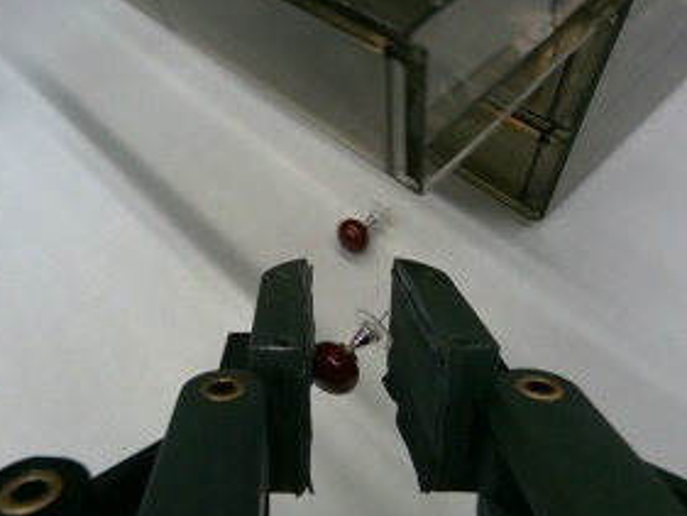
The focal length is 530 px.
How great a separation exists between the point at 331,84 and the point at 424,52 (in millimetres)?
22

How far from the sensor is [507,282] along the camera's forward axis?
0.534 feet

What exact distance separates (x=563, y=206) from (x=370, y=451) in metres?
0.100

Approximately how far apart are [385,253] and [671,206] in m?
0.090

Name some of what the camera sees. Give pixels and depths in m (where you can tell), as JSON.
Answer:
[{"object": "white tabletop", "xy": [30, 280], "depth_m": 0.177}, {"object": "small red stud earring", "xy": [336, 368]}, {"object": "smoky plastic organizer box", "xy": [473, 86], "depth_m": 0.093}]

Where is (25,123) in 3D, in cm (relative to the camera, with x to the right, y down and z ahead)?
(-13.9, -5.9, 22.3)

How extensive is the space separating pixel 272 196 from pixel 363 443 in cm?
9.1

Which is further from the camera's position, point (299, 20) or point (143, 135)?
point (143, 135)

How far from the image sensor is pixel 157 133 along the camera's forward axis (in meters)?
0.212

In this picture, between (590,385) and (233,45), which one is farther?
(590,385)

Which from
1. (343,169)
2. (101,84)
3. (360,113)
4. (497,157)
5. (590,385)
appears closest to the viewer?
(360,113)

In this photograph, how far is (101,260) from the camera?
0.587 feet

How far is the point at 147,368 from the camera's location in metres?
0.156

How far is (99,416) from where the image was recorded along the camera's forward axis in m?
0.148

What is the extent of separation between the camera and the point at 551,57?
10.6cm

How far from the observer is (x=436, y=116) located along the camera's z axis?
0.083 meters

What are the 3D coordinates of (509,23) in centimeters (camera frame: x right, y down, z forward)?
(2.8, -4.0, 9.4)

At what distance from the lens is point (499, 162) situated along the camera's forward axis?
6.53 inches
